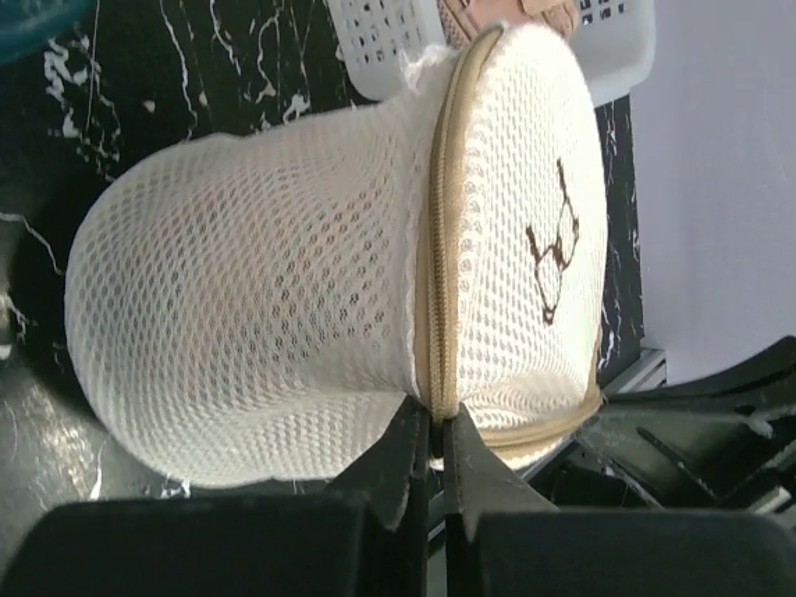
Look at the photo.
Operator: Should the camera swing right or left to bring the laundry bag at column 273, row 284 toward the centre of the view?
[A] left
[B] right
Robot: A
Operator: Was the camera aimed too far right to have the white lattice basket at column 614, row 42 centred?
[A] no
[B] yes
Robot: A
